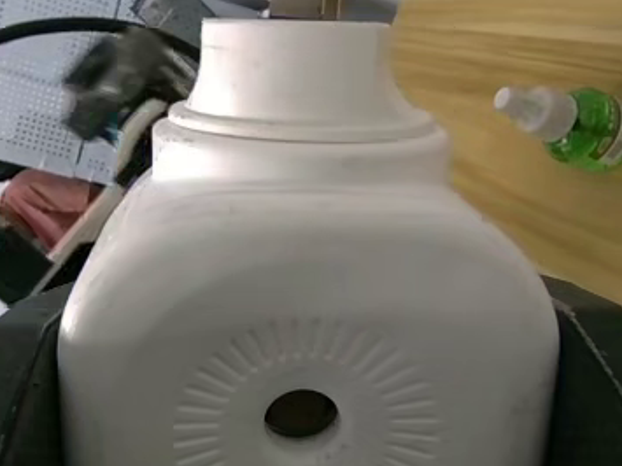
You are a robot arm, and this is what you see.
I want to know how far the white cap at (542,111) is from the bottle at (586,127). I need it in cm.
approx. 2.5 centimetres

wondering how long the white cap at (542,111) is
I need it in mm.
approx. 37 millimetres

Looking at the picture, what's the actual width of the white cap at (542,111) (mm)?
approx. 25 millimetres

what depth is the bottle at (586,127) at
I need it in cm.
approx. 36.3 centimetres

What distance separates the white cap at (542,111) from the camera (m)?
approx. 0.363 metres

